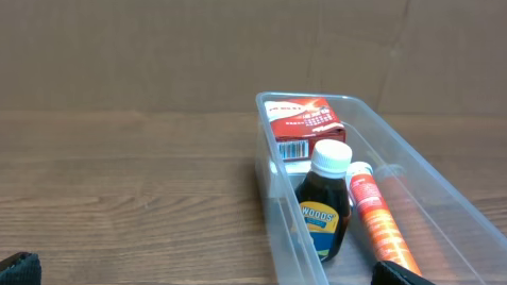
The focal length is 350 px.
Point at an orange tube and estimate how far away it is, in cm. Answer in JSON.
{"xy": [390, 247], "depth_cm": 29.7}
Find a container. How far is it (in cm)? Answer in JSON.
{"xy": [496, 263], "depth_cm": 21.7}
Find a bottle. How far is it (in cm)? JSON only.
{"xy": [322, 196], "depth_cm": 28.6}
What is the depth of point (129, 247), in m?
0.328
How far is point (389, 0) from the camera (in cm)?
54.3
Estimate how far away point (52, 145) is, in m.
0.492
